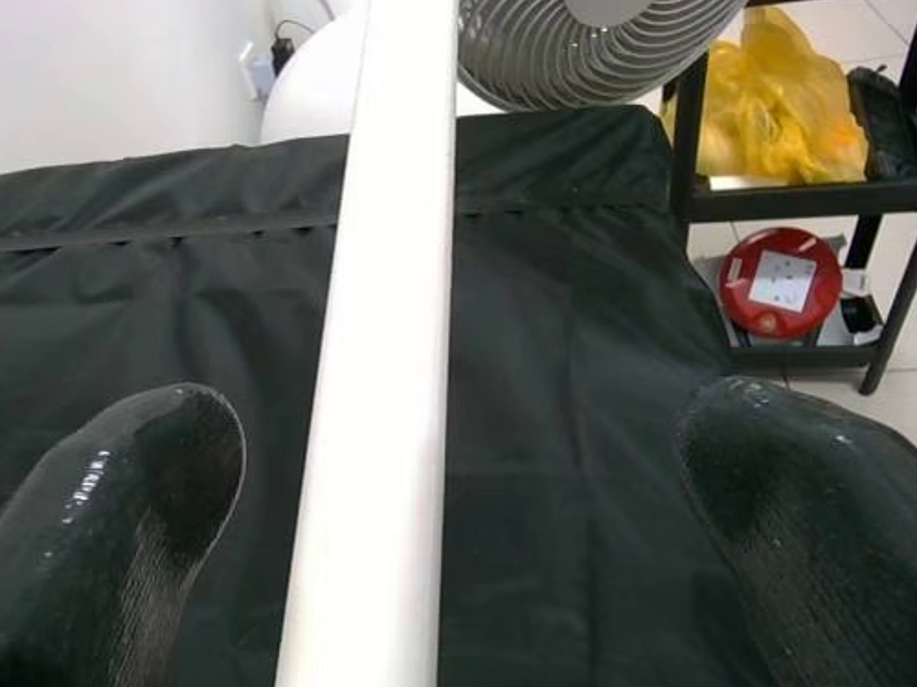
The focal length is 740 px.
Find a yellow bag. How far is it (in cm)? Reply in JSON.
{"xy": [772, 101], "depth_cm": 93.5}
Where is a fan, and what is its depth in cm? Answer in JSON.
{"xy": [607, 11], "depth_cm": 49.0}
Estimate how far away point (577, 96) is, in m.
0.563
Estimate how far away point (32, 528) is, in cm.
6.2
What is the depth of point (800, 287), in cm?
108.8
